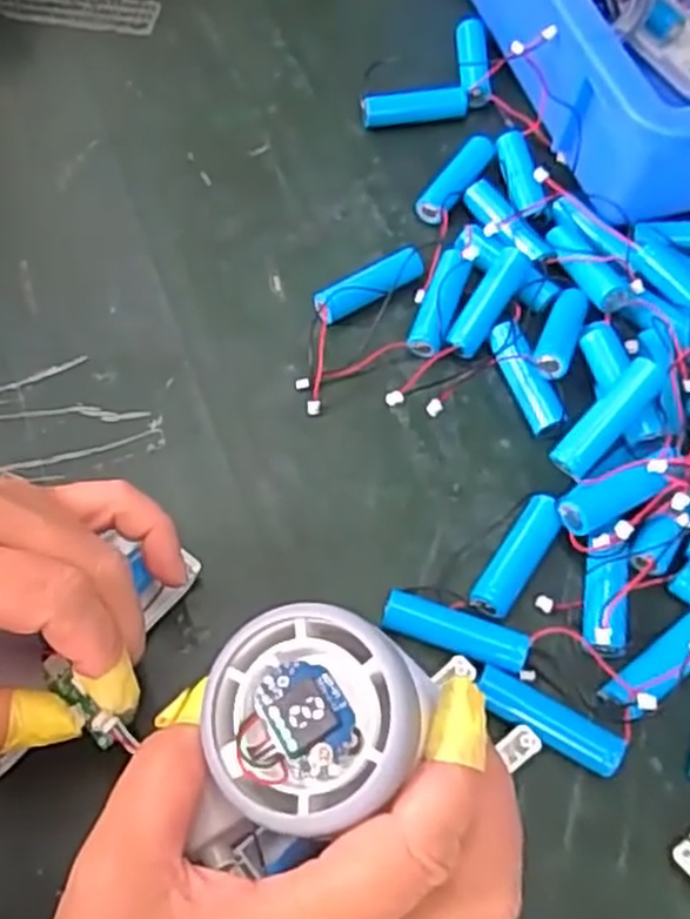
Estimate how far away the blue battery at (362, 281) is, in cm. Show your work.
Endpoints: (315, 314), (422, 257)
True size: about 5.3 cm
Apparent size = sqrt((422 - 315)^2 + (314 - 257)^2) = 121 px
Focal length: about 870 px
Depth = focal length * true size / apparent size = 870 * 5.3 / 121 = 38.1 cm
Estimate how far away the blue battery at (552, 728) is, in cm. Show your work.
Endpoints: (478, 681), (621, 763)
True size: about 5.6 cm
Apparent size = sqrt((621 - 478)^2 + (763 - 681)^2) = 165 px
Depth = focal length * true size / apparent size = 870 * 5.6 / 165 = 29.5 cm
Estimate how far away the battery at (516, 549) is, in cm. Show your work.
Endpoints: (555, 497), (481, 613)
True size: about 5.1 cm
Apparent size = sqrt((555 - 481)^2 + (613 - 497)^2) = 138 px
Depth = focal length * true size / apparent size = 870 * 5.1 / 138 = 32.2 cm
